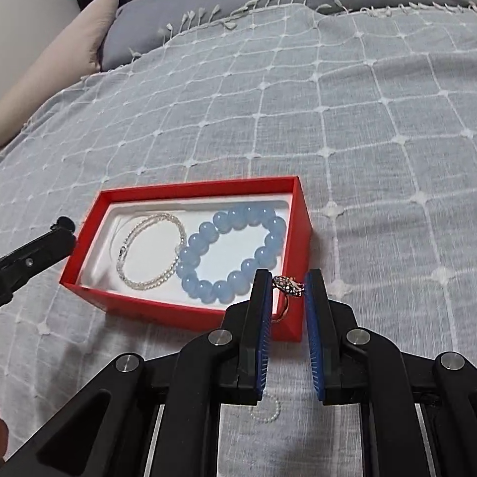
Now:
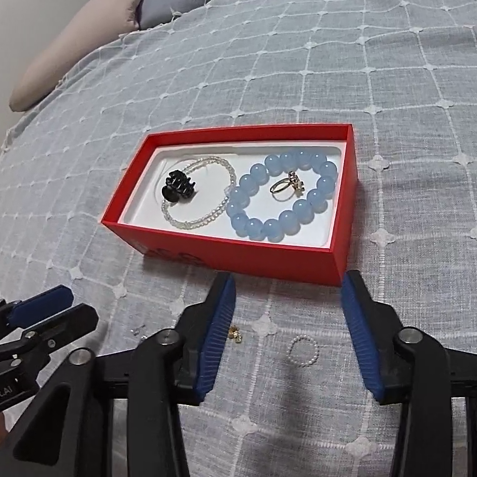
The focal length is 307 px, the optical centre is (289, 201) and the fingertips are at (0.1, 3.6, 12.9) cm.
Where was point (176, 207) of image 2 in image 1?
[131, 266]
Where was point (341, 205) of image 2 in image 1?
[289, 262]
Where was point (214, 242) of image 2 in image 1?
[166, 307]
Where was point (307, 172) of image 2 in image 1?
[256, 228]
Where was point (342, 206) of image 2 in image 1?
[290, 263]
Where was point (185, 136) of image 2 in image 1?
[137, 192]
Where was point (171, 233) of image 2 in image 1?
[125, 297]
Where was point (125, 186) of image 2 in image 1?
[81, 245]
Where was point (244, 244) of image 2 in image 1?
[195, 307]
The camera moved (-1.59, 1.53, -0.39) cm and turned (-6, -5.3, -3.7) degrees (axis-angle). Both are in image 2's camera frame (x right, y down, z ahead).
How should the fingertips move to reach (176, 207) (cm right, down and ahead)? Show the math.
Match in image 1: (131, 266)
Lens distortion: too large to triangulate
Depth by eye ~ 22.1 cm
Right of the camera ~ -8.5 cm
Down from the camera ~ 0.5 cm
Offset = (right, down, depth) - fingertips = (-8.5, 0.5, 22.1) - (0.1, 3.6, 12.9) = (-8.6, -3.1, 9.2) cm
Would the fingertips close on that exact spot? no
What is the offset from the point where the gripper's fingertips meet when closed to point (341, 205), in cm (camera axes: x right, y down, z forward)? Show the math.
Match in image 1: (289, 262)
Lens distortion: small
With the camera's turn undone = (289, 262) rotated by (6, 5.3, 3.7) degrees = (314, 230)
Parallax in x = 314 - 341 = -27 px
Pixels from centre = 314 - 289 = 25 px
Depth = (focal length * move right - pixels from centre * move ahead) / parallax = (307 * (-1.59) - 25 * (-0.39)) / (-27) = (-488.13 - (-9.75)) / (-27) = -478.38 / (-27) = 17.7 cm
Right of the camera = (x - centre x) * depth / focal length = (341 - 289) * 17.7 / 307 = 3.0 cm
Down from the camera = (y - centre y) * depth / focal length = (205 - 201) * 17.7 / 307 = 0.2 cm
Offset = (right, down, depth) - fingertips = (3.0, 0.2, 17.7) - (0.1, 3.6, 12.9) = (2.9, -3.4, 4.8) cm
Would the fingertips close on that exact spot? no
